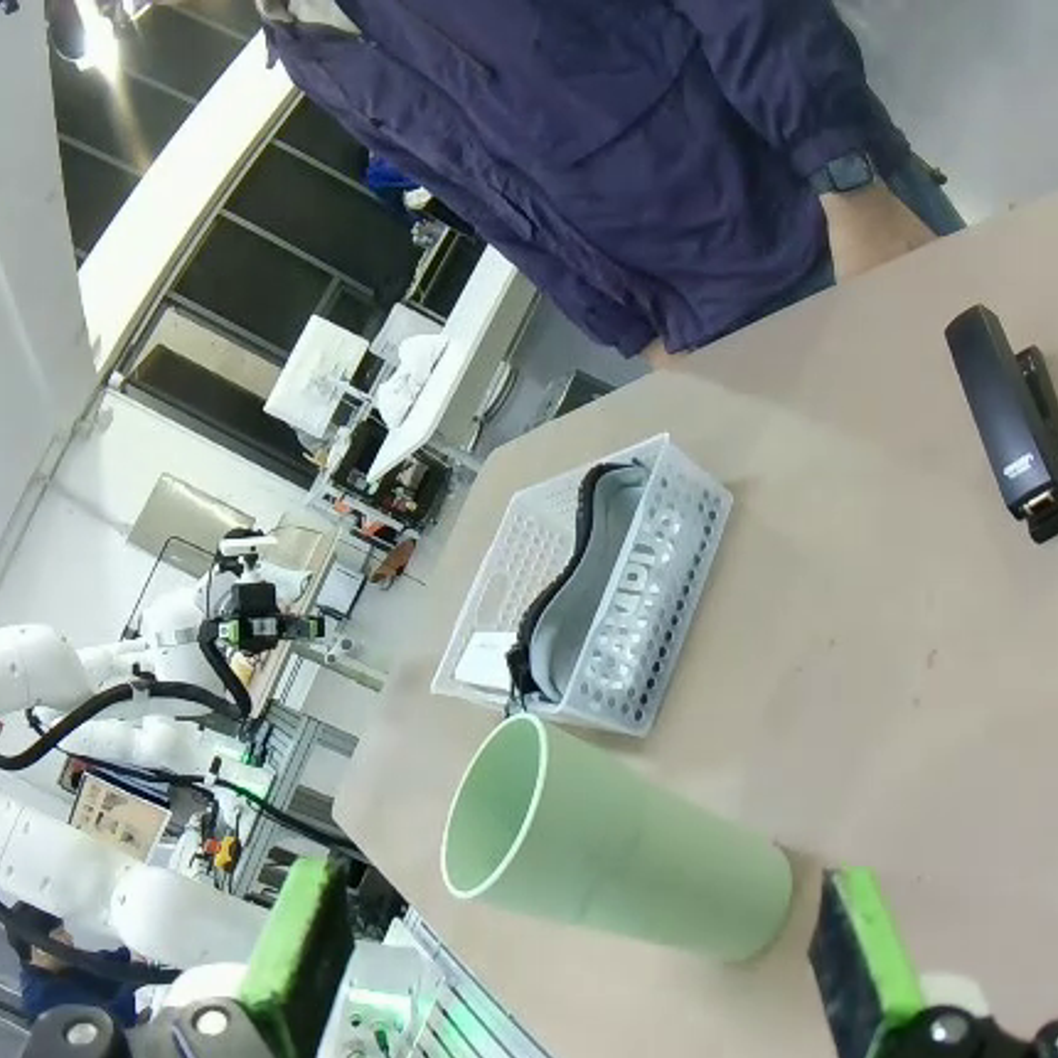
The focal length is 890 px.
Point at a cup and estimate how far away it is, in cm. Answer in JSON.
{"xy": [613, 850], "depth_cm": 36.8}
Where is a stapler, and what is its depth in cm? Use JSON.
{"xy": [1019, 421], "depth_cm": 35.5}
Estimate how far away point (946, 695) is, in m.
0.39
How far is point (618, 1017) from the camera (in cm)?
48.9
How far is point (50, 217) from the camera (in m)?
3.19
